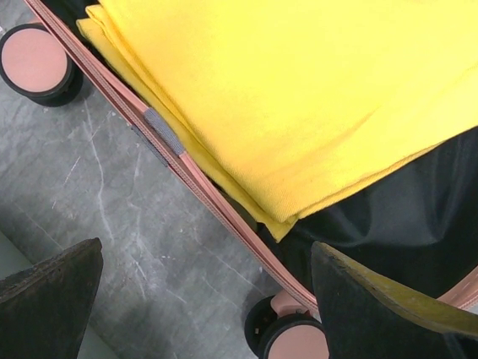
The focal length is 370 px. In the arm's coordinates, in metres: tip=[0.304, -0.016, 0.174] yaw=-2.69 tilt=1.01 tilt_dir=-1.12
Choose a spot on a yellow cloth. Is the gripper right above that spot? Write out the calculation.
Yellow cloth: pixel (306, 92)
Spot straight below the gripper: (213, 249)
Gap right in the picture: about 0.069 m
Gap up in the picture: about 0.114 m
Picture right, in the arm's axes = (cos(yaw), sin(yaw)) = (cos(-2.69), sin(-2.69)) = (-0.900, -0.436)
Picture up, in the arm's axes = (-sin(yaw), cos(yaw)) = (0.436, -0.900)
Move = gap right * picture right + gap up * picture up = 0.069 * (-0.900, -0.436) + 0.114 * (0.436, -0.900) = (-0.012, -0.133) m
Target = tip + move = (0.304, -0.016) + (-0.012, -0.133) = (0.292, -0.149) m
Length of the move = sqrt((-0.012)^2 + (-0.133)^2) = 0.134 m
Lined up (within 0.02 m)? 0.134 >= 0.02, so no
